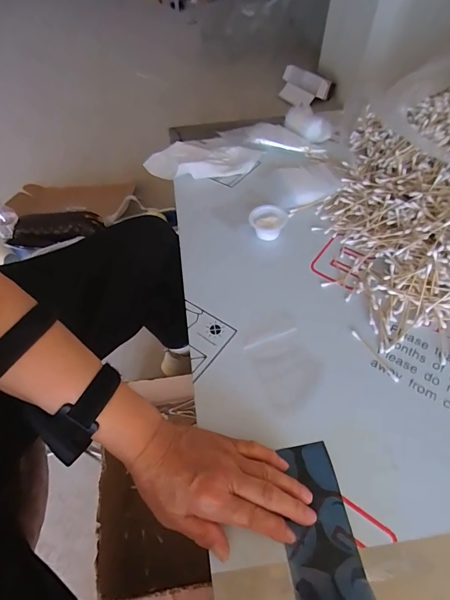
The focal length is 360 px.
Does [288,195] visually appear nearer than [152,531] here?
Yes

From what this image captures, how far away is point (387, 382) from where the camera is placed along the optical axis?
0.39 metres

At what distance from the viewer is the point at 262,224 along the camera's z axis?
510 mm

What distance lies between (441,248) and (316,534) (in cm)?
33.9

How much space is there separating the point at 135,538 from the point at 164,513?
1.553ft

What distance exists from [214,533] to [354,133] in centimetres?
62.4

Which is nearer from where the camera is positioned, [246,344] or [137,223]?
[246,344]

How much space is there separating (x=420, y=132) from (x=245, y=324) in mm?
375

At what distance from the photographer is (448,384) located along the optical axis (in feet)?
1.27

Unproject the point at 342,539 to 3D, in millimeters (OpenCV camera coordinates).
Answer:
(101, 206, 309)

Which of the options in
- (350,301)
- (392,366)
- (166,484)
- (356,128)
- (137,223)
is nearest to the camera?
(166,484)

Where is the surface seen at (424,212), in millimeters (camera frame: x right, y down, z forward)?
(251, -110, 451)

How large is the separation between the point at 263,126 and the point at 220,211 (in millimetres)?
215

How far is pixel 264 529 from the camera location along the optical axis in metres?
0.30

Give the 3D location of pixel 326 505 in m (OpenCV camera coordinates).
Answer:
(0.091, 0.184, 0.322)

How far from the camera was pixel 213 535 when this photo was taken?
0.981 feet

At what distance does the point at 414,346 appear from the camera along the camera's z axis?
0.41 meters

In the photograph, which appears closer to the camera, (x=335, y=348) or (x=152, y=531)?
(x=335, y=348)

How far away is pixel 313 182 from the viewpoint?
55.7 cm

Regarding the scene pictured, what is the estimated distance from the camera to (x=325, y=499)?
0.32 m

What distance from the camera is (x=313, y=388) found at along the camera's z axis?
39.5 centimetres

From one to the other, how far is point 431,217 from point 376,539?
36.3 cm

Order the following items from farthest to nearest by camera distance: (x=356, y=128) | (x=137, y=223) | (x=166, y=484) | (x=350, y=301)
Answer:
(x=356, y=128) > (x=137, y=223) > (x=350, y=301) > (x=166, y=484)
